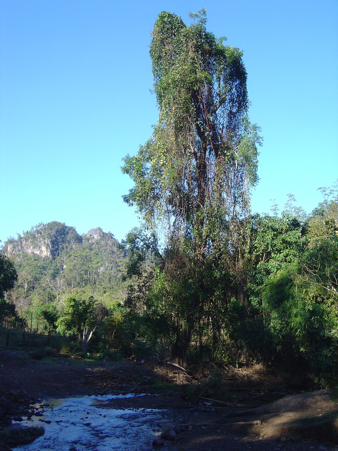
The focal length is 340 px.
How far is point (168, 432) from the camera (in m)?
6.484
